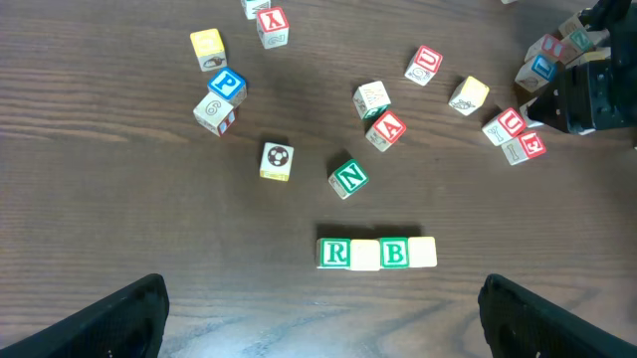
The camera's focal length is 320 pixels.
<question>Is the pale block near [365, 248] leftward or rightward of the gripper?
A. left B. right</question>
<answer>B. right</answer>
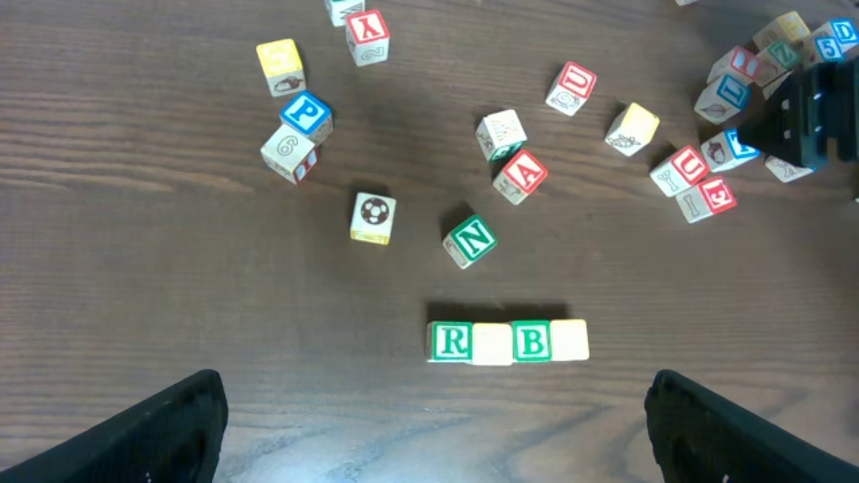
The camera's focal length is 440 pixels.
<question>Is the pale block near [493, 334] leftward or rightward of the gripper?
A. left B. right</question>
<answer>B. right</answer>
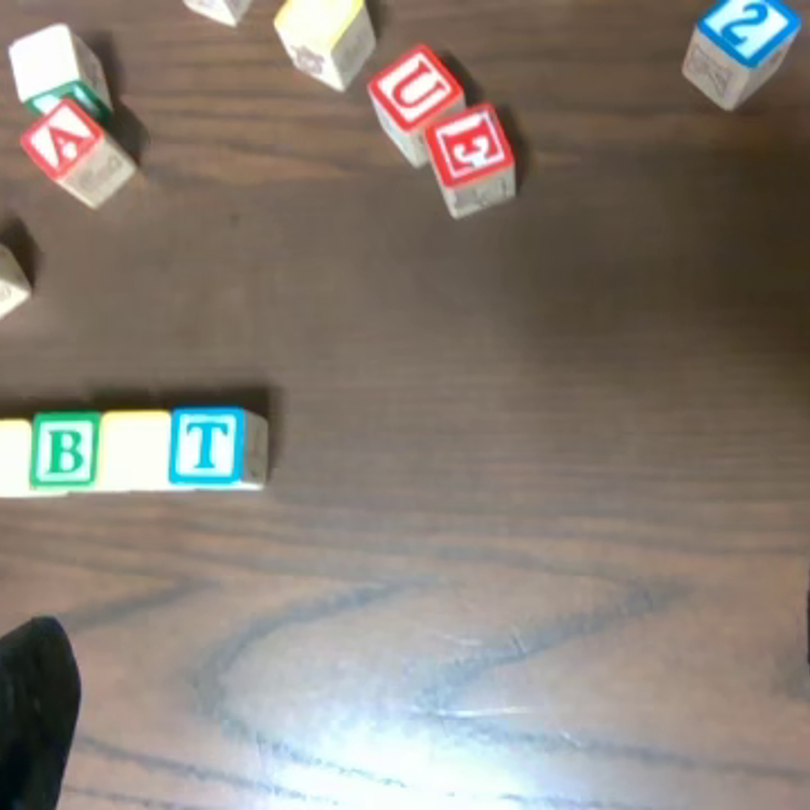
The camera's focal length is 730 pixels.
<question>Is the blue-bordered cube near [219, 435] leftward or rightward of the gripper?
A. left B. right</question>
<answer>A. left</answer>
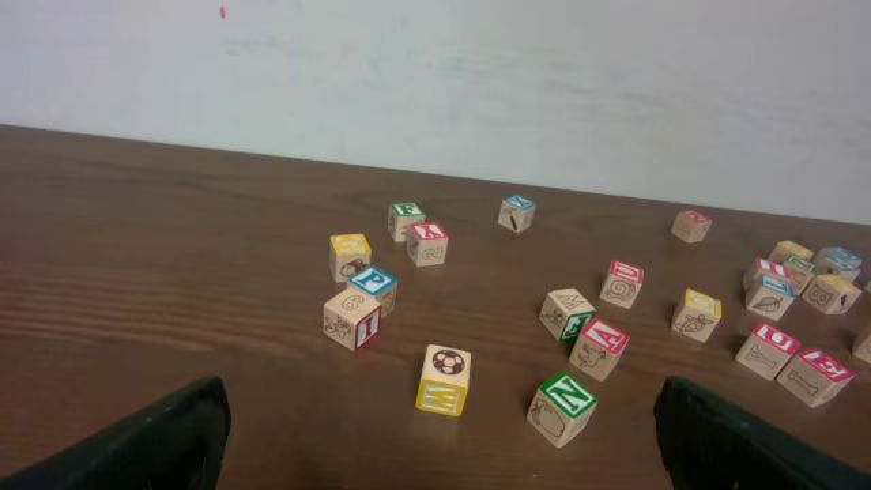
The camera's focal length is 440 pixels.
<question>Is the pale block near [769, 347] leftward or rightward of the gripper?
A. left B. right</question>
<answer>B. right</answer>
